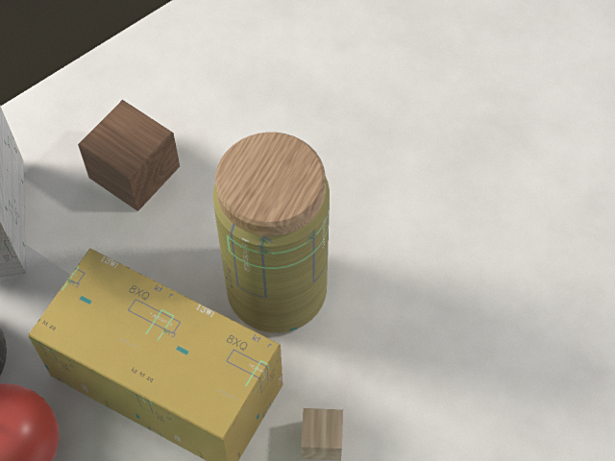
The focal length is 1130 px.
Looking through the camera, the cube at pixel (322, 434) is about 27 inches away.
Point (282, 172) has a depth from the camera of 25 inches.
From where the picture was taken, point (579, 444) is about 28 inches away.
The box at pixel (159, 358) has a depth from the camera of 26 inches.
